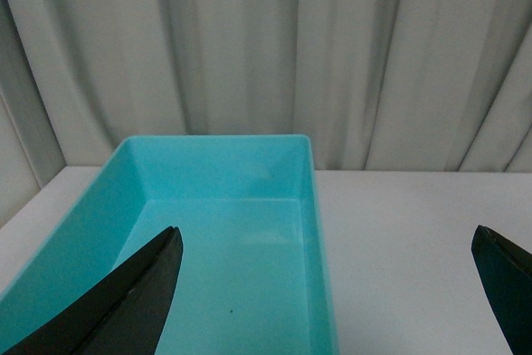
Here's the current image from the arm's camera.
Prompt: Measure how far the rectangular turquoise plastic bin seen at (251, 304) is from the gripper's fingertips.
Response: The rectangular turquoise plastic bin is 31.0 cm away.

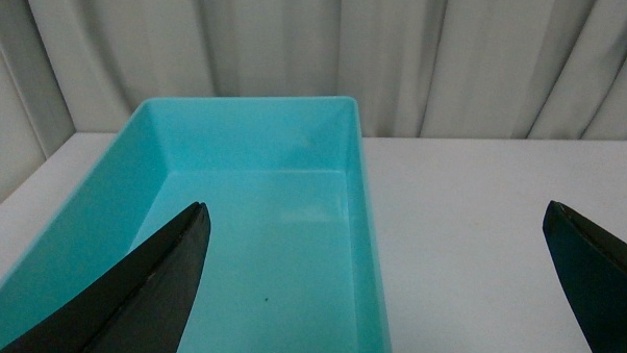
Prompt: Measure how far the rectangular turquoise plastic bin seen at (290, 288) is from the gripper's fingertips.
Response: The rectangular turquoise plastic bin is 31.2 cm away.

